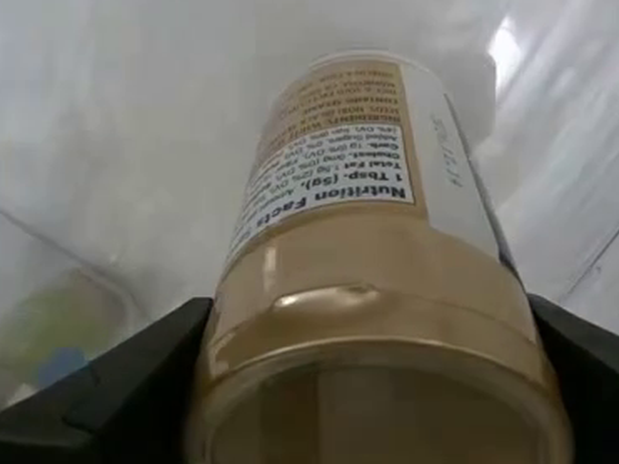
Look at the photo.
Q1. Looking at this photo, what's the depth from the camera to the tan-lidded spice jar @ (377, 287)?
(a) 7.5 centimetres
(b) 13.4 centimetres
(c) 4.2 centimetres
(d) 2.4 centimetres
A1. a

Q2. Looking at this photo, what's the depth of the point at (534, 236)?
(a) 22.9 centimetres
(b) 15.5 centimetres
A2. a

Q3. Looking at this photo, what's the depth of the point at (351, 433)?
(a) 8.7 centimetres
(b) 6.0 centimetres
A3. a

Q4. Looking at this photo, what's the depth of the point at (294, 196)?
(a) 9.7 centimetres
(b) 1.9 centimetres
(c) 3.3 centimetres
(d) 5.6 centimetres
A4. a

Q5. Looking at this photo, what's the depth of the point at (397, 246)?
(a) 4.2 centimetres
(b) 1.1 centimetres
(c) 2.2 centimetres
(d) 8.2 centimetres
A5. d

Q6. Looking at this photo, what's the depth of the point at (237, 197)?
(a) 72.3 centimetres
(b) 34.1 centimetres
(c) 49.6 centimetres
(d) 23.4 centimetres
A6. d

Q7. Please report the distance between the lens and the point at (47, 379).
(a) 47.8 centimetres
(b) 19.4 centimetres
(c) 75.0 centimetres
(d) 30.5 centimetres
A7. b

